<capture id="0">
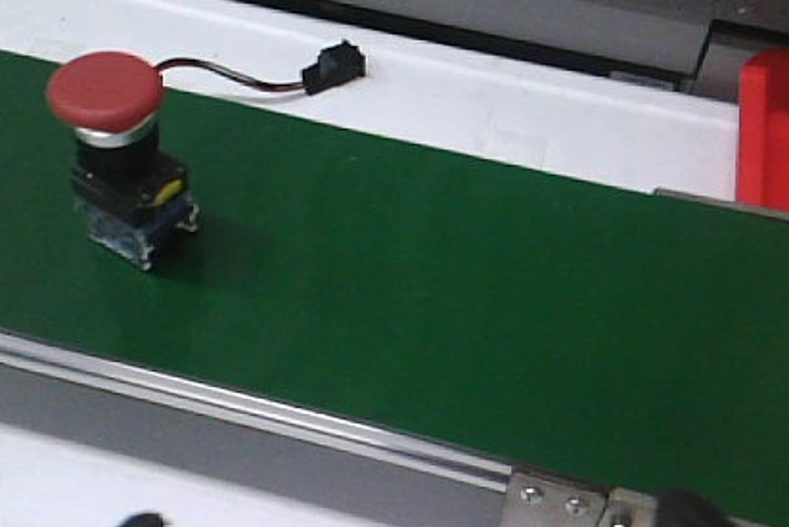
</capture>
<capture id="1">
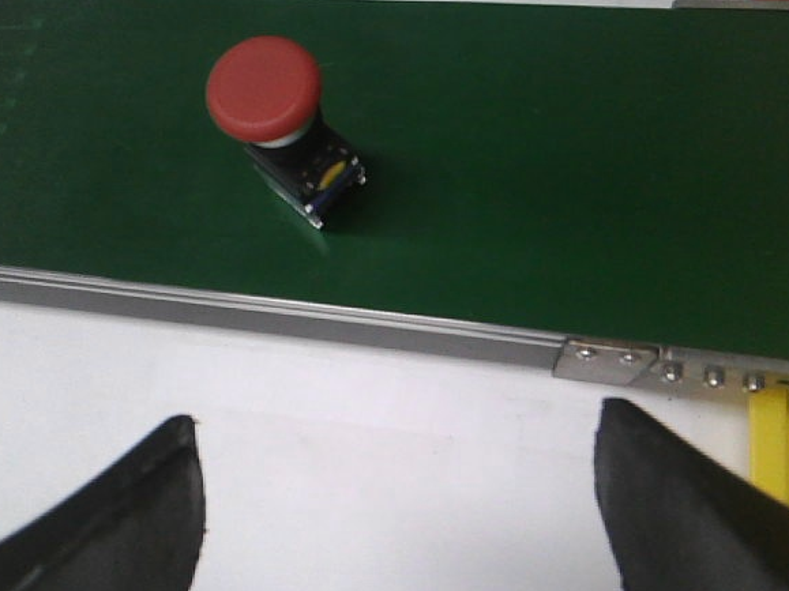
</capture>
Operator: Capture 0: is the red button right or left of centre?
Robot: Left.
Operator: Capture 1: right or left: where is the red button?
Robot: Left.
